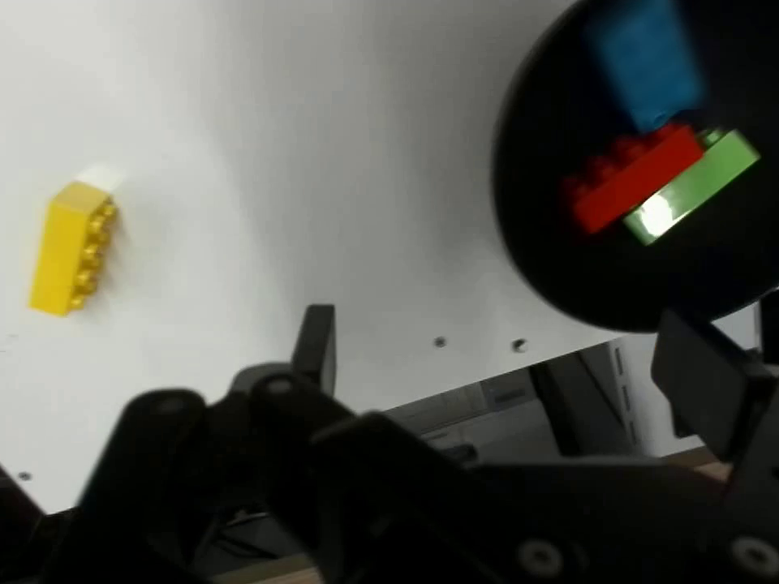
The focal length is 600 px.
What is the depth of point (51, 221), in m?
0.29
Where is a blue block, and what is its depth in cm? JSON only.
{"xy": [636, 33], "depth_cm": 25.5}
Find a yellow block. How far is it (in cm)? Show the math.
Location: (80, 213)
Opposite edges: (54, 314), (89, 185)
Span in the image = √((89 − 54)² + (314 − 185)²) = 134 px
True span ≈ 6.9 cm
Depth = focal length × true span ÷ span in the image = 600 × 6.9 ÷ 134 = 30.9 cm
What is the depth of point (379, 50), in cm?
28.8
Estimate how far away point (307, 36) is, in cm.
28.3
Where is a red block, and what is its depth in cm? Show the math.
Location: (626, 175)
Opposite edges: (613, 146), (649, 196)
Span in the image = √((649 − 613)² + (196 − 146)²) = 62 px
True span ≈ 3.1 cm
Depth = focal length × true span ÷ span in the image = 600 × 3.1 ÷ 62 = 30.0 cm
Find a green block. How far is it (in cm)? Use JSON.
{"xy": [729, 155], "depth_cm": 27.8}
